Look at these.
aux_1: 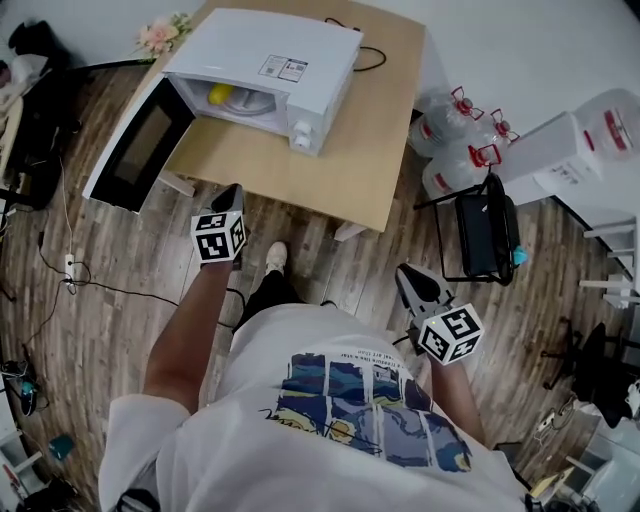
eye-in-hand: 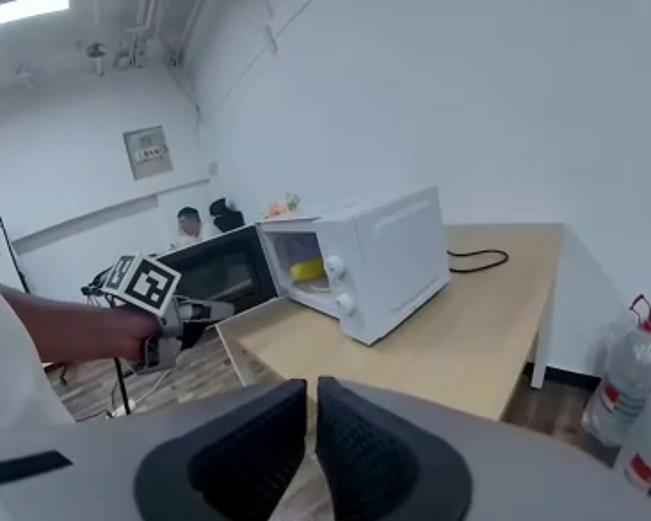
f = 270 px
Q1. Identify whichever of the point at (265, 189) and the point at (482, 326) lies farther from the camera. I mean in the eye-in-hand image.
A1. the point at (265, 189)

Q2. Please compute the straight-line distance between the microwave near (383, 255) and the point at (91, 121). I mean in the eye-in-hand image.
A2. 355.8 centimeters

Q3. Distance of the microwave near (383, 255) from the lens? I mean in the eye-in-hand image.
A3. 47.7 centimeters

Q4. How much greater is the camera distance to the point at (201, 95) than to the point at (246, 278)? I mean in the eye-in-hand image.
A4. 186.1 centimeters

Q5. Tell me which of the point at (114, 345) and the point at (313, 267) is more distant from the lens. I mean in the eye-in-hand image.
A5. the point at (313, 267)

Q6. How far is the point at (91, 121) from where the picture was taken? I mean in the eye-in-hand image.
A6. 218.3 centimeters

